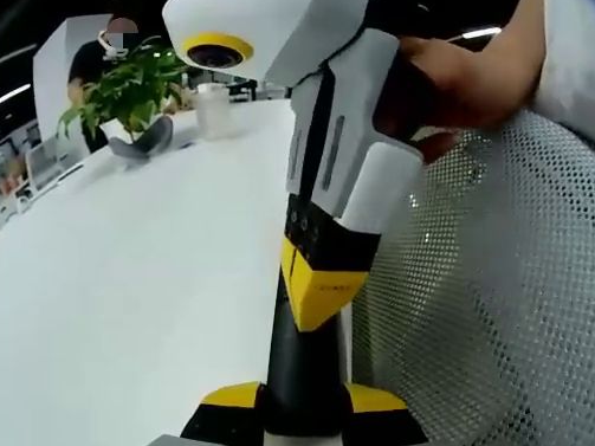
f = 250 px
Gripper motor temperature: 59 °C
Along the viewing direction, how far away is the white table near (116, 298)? 6.7 inches
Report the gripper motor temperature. 59 °C
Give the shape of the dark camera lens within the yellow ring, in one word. round
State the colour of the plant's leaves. green
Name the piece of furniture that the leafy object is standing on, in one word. table
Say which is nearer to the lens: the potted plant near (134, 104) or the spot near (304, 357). the spot near (304, 357)
